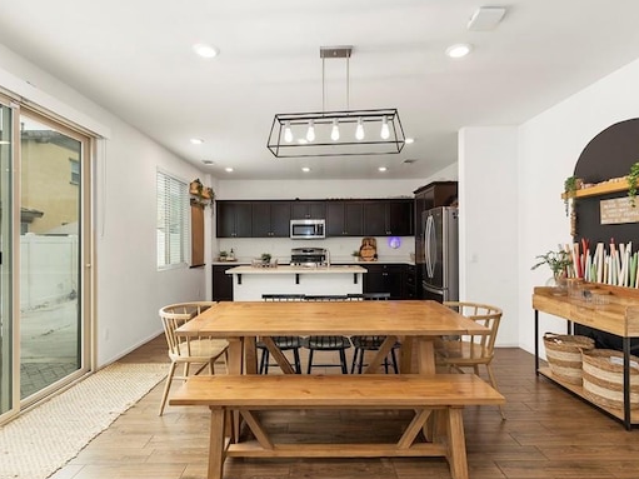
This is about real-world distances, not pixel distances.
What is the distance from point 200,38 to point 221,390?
2.17 meters

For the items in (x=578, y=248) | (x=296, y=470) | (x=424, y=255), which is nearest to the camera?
(x=296, y=470)

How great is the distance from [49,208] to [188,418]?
2076mm

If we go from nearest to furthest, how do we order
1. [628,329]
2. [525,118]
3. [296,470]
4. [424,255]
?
[296,470] < [628,329] < [525,118] < [424,255]

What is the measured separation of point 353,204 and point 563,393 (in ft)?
17.1

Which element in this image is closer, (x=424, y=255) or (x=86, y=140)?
(x=86, y=140)

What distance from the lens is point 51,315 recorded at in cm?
328

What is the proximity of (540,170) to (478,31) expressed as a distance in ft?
7.62

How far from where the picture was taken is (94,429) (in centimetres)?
262

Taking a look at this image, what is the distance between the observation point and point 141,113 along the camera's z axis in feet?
13.2

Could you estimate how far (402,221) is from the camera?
26.5 ft

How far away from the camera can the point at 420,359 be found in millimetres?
2498

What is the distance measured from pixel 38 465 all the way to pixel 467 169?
4.69 m

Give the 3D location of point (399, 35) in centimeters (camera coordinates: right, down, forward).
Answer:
(51, -131, 260)

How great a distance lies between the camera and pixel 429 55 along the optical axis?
2.88 meters

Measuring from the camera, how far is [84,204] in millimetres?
3728

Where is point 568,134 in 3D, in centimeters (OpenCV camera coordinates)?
(236, -100, 393)

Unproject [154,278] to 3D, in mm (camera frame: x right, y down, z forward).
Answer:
(-2166, 508, 5128)

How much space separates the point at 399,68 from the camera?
121 inches

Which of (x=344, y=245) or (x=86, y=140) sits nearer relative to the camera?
(x=86, y=140)

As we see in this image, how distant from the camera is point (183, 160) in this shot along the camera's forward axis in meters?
6.27

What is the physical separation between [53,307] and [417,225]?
5.54 metres

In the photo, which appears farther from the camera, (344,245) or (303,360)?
(344,245)
